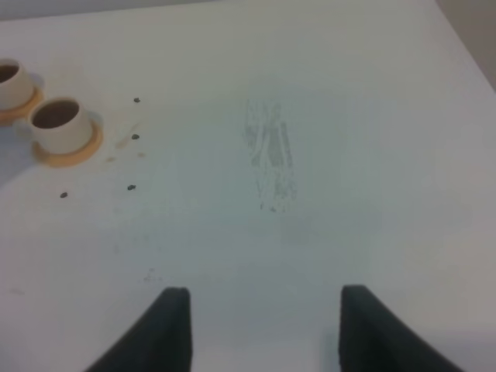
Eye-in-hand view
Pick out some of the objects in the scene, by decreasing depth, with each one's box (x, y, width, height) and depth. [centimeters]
- round wooden coaster: [0, 87, 43, 39], 53.5 cm
- white coffee cup: [0, 59, 35, 52], 52.8 cm
- round wooden coaster: [32, 122, 71, 45], 49.9 cm
- white coffee cup: [13, 98, 80, 56], 46.8 cm

